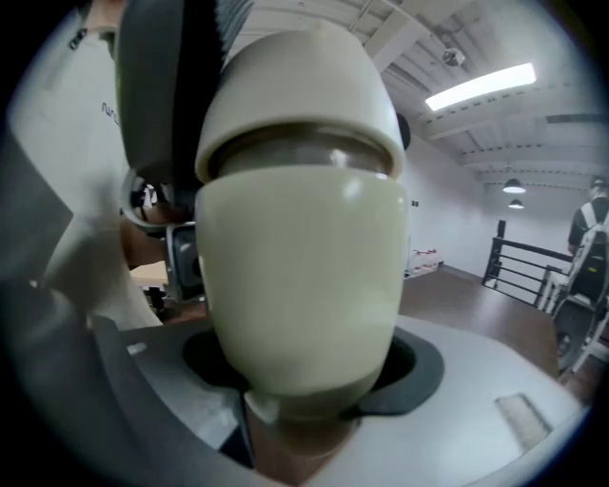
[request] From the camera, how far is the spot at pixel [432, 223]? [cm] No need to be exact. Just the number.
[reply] 223
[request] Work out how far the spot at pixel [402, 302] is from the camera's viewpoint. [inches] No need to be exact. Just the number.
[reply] 19
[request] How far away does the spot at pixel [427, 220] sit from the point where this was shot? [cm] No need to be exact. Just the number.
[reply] 218
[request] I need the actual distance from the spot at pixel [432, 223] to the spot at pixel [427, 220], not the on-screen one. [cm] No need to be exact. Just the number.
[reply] 19
